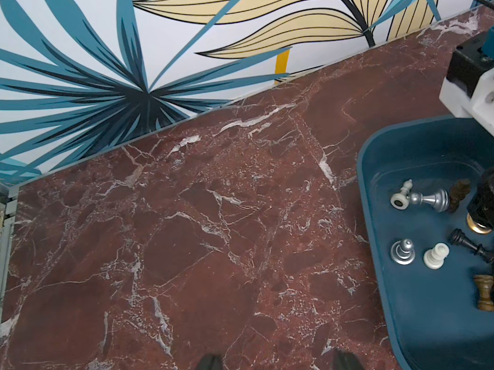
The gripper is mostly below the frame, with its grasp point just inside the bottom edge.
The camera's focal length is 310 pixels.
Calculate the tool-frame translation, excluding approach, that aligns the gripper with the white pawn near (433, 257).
right 6.5 inches, then down 4.8 inches
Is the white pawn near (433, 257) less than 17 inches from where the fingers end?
yep
